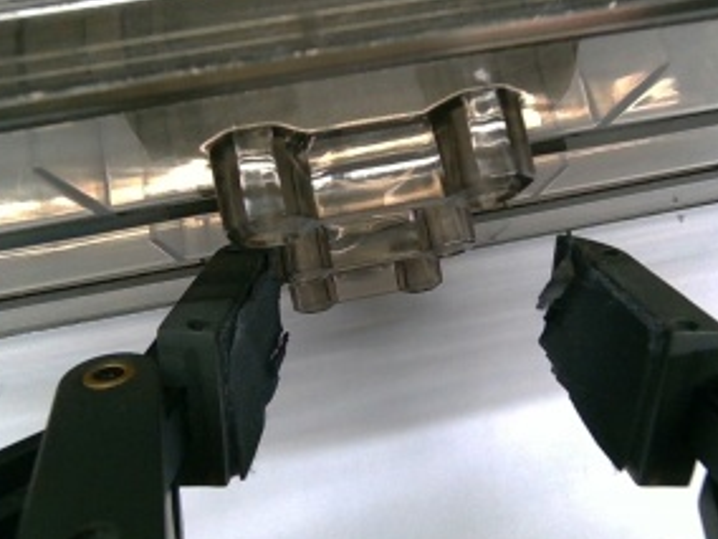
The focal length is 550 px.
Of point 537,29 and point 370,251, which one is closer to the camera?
point 537,29

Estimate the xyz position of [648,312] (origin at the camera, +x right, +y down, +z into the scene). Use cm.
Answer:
(4.0, 0.6, 7.3)

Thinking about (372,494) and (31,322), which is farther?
(372,494)

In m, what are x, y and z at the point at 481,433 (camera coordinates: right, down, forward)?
(0.032, 0.043, 0.142)

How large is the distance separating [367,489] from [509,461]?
0.122 ft

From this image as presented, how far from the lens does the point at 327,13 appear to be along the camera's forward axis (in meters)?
0.05

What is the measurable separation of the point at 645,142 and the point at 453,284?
75 millimetres

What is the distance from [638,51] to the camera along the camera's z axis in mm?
59

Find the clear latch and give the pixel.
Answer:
[372,201]

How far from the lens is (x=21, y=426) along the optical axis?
0.459 ft

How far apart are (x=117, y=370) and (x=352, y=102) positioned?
1.76 inches

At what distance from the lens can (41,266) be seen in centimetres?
8.3

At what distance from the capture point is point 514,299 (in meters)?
0.15

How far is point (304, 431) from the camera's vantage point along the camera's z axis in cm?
14.1

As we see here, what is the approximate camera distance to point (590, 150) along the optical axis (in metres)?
0.08

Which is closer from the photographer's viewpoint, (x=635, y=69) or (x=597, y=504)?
(x=635, y=69)

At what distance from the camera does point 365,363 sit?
0.14m

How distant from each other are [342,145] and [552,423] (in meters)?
0.11
